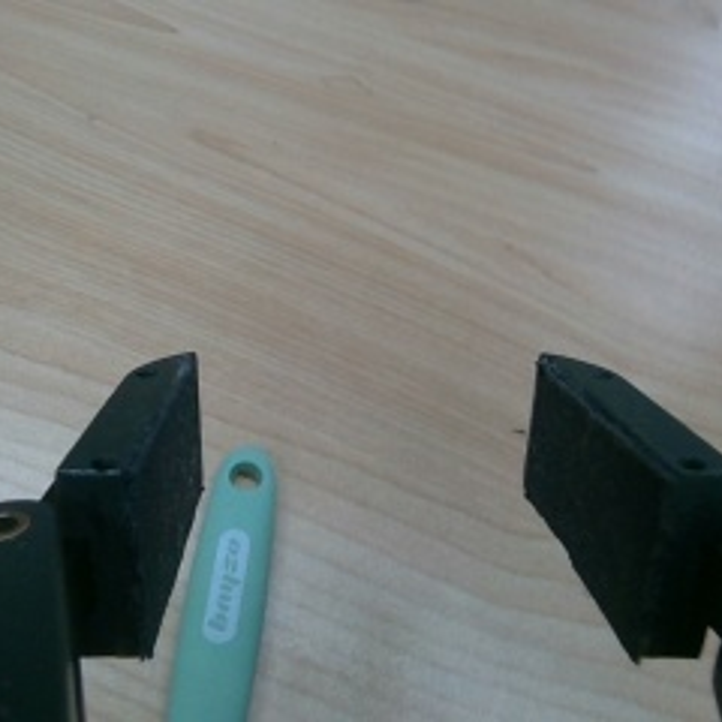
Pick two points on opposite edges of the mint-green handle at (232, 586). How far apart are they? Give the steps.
Real span ~ 1.7 cm
Edges: (190, 580), (265, 591)
Span in pixels = sqrt((265 - 190)**2 + (591 - 580)**2) = 76 px
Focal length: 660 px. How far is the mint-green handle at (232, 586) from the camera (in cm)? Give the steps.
Depth = focal length * real span / span in pixels = 660 * 1.7 / 76 = 14.8 cm
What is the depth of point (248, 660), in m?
0.136
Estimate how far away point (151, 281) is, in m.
0.195
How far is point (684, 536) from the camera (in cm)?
7.0
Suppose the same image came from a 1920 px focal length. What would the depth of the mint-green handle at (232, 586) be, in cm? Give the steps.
Depth = focal length * real span / span in pixels = 1920 * 1.7 / 76 = 42.9 cm
